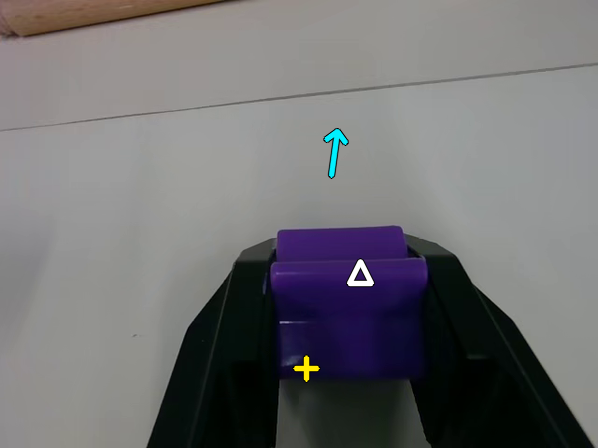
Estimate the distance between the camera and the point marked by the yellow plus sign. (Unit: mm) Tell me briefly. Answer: 70 mm, roughly.
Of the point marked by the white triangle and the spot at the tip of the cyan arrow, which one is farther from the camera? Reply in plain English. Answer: The spot at the tip of the cyan arrow, by depth.
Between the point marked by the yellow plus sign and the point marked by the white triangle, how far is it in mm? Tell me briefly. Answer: ~21 mm
